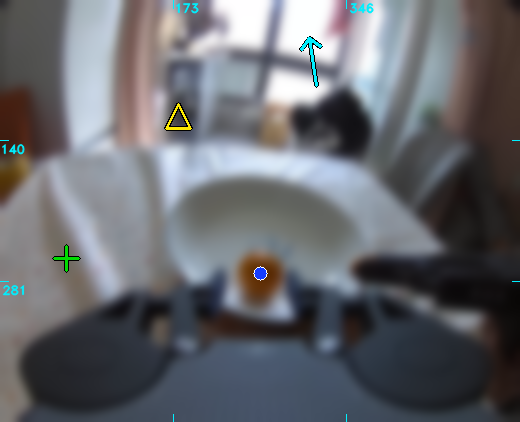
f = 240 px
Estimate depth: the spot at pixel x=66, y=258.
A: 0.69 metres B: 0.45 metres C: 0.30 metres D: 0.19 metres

D

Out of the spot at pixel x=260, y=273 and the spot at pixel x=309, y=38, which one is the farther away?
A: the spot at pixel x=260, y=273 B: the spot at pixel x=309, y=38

B

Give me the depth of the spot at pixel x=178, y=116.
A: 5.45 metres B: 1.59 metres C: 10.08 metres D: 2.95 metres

B

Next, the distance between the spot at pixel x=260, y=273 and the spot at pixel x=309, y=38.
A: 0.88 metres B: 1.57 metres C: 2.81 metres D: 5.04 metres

C

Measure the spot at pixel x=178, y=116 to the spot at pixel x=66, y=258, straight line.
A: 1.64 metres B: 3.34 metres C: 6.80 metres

A

